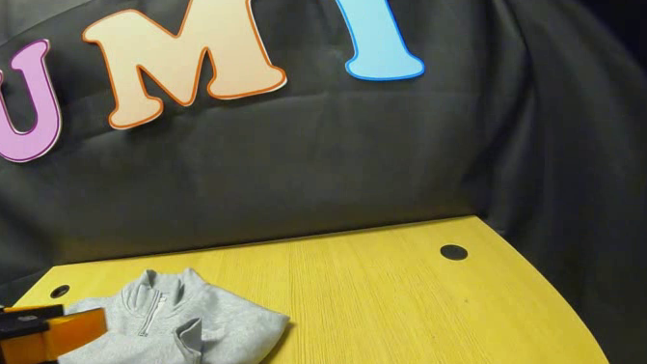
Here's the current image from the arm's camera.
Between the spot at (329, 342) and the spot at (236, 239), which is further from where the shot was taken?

The spot at (236, 239)

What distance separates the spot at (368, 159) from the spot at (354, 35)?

Roughly 304 millimeters

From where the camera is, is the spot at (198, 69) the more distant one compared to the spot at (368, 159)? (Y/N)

N

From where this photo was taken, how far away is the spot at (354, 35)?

Roughly 586 millimeters

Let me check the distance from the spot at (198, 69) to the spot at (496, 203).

Roughly 758 millimeters

